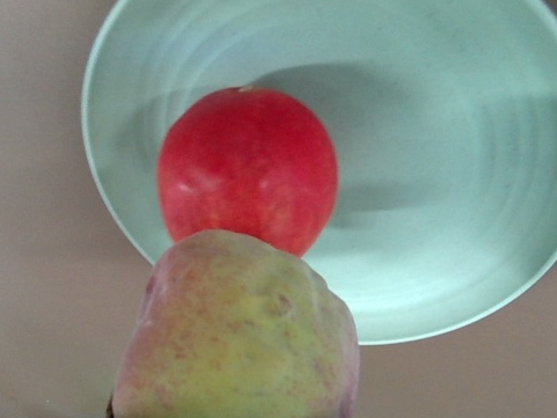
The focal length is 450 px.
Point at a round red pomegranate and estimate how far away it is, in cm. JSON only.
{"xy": [248, 162], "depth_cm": 16.8}
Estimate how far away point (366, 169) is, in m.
0.214
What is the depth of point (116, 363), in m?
0.471
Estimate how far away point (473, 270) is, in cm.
23.1
